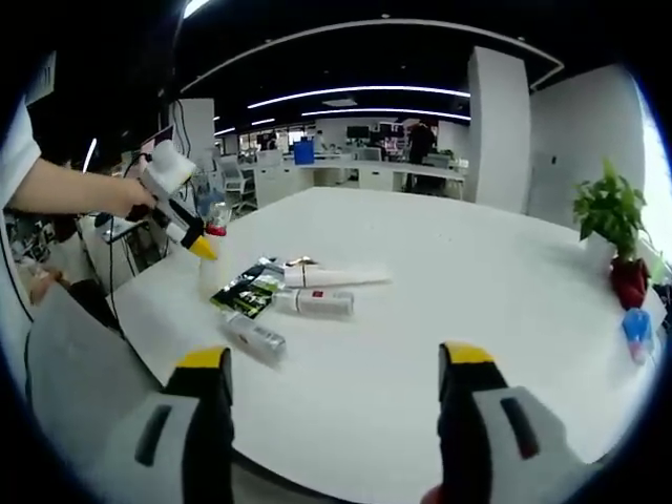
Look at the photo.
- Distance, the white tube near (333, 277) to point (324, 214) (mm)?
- 421 mm
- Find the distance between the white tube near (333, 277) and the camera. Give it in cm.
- 37.9 cm
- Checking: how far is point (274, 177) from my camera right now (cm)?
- 280.1 cm
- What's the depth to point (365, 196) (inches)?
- 39.6 in
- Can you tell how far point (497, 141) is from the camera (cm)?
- 177.0 cm
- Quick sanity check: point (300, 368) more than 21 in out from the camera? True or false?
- false
